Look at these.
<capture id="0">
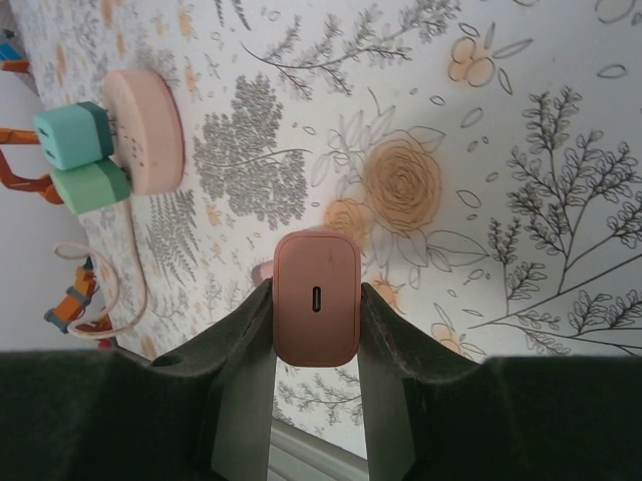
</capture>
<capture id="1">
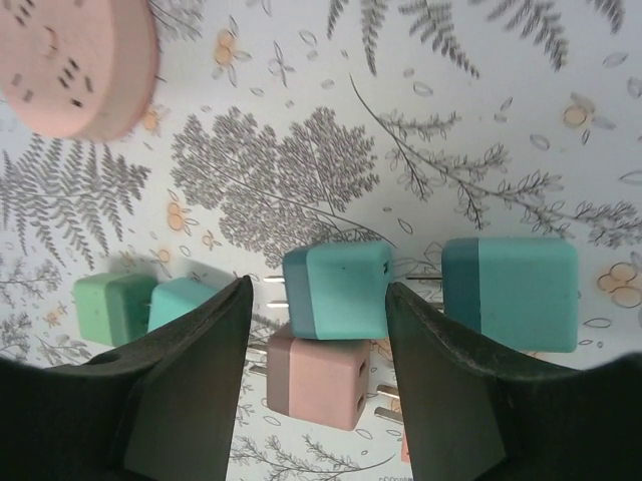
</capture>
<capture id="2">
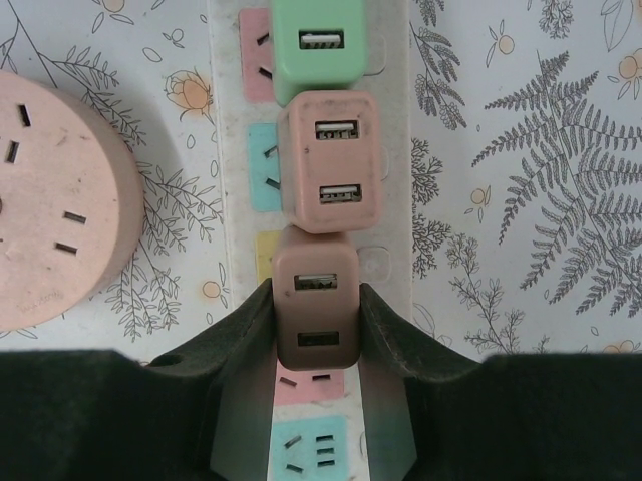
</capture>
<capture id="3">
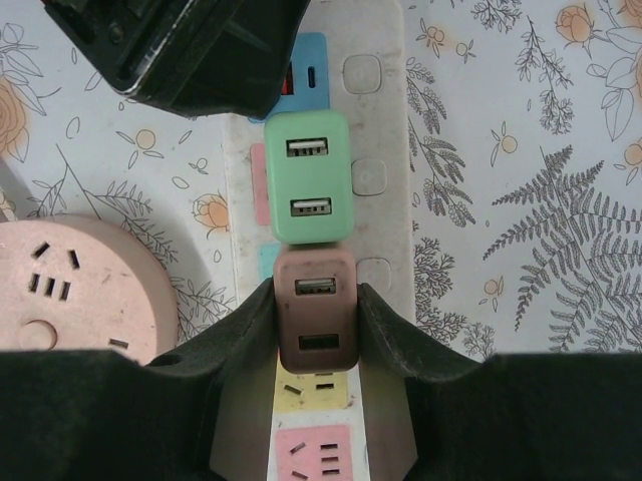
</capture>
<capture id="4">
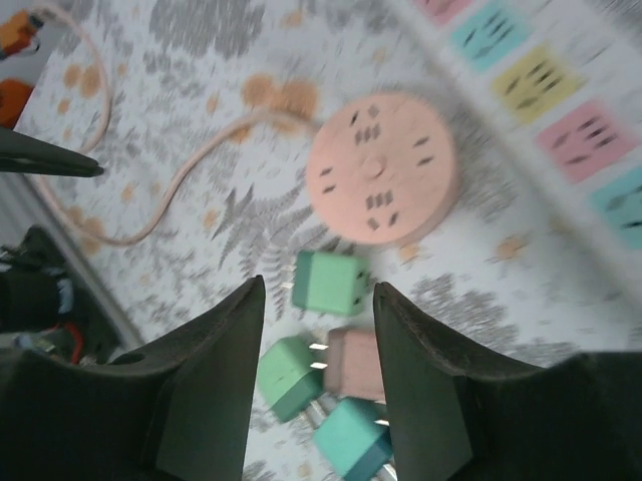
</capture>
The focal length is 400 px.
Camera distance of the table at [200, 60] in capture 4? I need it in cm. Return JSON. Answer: {"value_cm": 37.7}
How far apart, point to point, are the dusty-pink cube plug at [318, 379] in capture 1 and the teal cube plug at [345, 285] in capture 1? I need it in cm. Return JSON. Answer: {"value_cm": 4.8}
